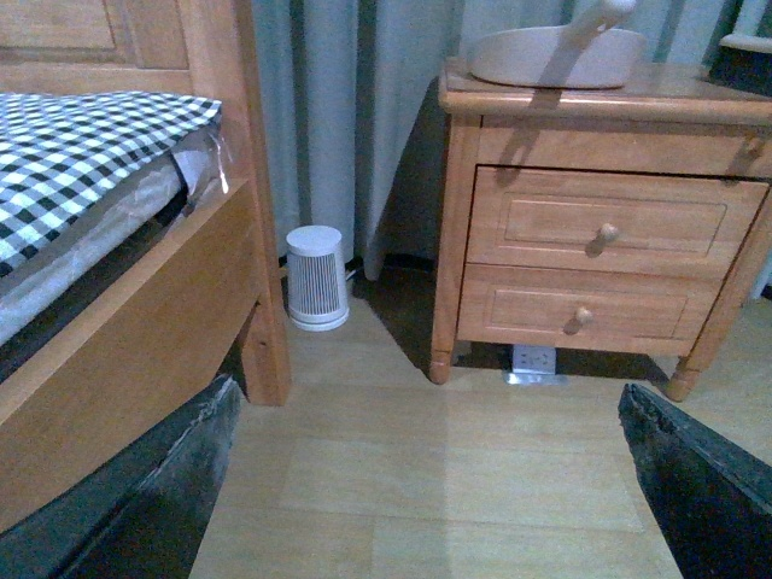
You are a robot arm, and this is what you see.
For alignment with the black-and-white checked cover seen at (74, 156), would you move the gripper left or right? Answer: From what I can see, left.
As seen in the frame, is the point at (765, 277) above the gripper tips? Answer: Yep.
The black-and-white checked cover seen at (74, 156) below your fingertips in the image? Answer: Nope.
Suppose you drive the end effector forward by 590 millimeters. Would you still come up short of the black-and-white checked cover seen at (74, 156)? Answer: nope
